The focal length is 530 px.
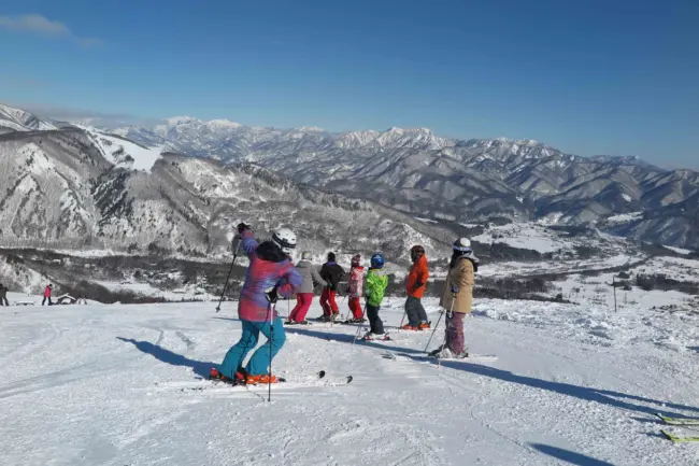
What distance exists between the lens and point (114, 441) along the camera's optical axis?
5.09 meters

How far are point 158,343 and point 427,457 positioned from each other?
303 inches

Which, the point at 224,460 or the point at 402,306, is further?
the point at 402,306

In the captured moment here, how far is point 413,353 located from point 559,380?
3.04 m

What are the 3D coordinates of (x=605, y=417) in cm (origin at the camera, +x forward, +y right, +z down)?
(646, 313, 225)

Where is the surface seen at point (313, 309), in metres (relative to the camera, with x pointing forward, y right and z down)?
(20.50, -1.39, 2.96)

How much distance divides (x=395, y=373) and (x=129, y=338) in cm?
642

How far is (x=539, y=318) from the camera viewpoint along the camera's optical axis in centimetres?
1658

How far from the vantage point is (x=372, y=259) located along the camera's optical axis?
1385 cm

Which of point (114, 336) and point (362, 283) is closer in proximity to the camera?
point (114, 336)

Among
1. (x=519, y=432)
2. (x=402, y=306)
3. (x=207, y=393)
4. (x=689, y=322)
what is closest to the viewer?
(x=519, y=432)

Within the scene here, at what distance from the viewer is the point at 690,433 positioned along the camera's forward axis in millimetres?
5910

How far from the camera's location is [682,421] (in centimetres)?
624

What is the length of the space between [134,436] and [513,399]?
4.71 m

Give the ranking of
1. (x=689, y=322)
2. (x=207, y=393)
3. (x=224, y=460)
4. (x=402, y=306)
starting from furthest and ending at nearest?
(x=402, y=306) → (x=689, y=322) → (x=207, y=393) → (x=224, y=460)

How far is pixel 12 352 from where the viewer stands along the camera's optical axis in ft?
32.0

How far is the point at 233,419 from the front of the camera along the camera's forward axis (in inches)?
232

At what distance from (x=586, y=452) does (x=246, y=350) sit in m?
4.52

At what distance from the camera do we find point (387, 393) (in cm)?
721

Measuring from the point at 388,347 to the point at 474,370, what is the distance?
274cm

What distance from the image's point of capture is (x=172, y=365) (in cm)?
877

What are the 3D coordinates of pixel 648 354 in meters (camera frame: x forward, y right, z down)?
(10.59, 5.99, 2.43)

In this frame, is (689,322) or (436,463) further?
(689,322)
